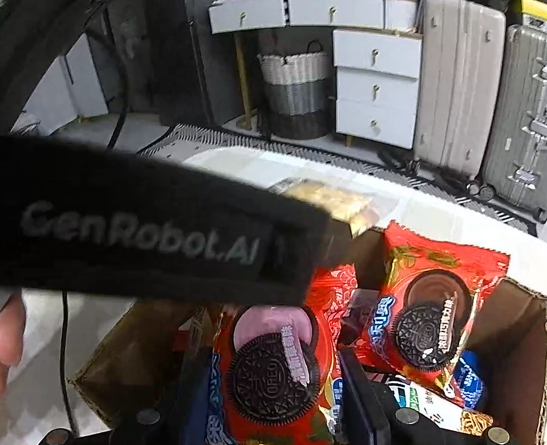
Range to the red cookie pack at 276,371? Answer in feet. Answer in JSON.
Answer: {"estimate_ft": 0.3}
What's the depth to the spot at 283,387? Answer in feet. Answer in JSON.
Answer: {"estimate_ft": 0.3}
Is the spot at 443,152 set back farther from the camera than the spot at 448,60? Answer in JSON.
Answer: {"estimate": true}
Which is the far one, the spot at 489,325 or the spot at 269,118? Answer in JSON.
Answer: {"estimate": "spot at 269,118"}
